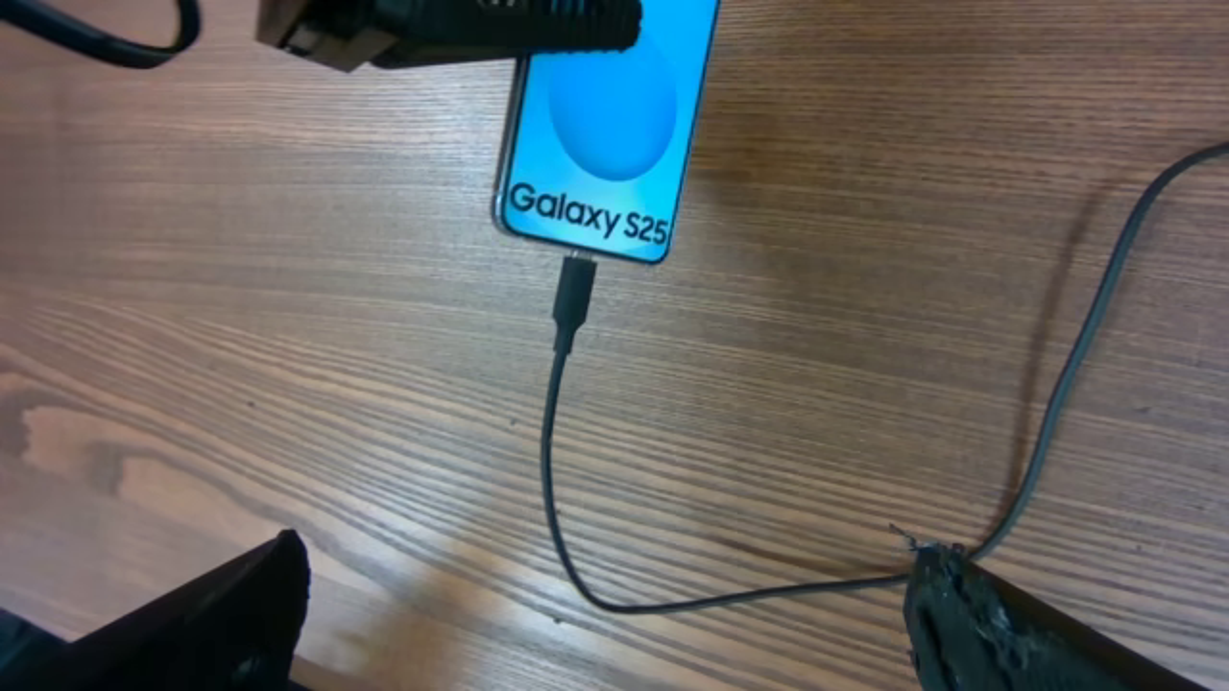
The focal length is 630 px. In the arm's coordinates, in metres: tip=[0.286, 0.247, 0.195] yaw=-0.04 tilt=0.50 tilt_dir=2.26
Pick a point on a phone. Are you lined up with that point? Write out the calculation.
Phone: pixel (603, 116)
Where the gripper would land: (766, 393)
Offset right in the picture ≈ -0.042 m
Offset up in the picture ≈ 0.102 m
Picture right, in the arm's axes = (cos(yaw), sin(yaw)) = (cos(-0.04), sin(-0.04)) = (0.999, -0.040)
Picture up, in the arm's axes = (-sin(yaw), cos(yaw)) = (0.040, 0.999)
Move = offset right × picture right + offset up × picture up = -0.042 × (0.999, -0.040) + 0.102 × (0.040, 0.999) = (-0.038, 0.104) m
Target = tip + move = (0.286, 0.247) + (-0.038, 0.104) = (0.248, 0.351) m
Distance to move = √((-0.038)² + 0.104²) = 0.111 m
Lined up (within 0.02 m)? 0.111 ≥ 0.02, so no
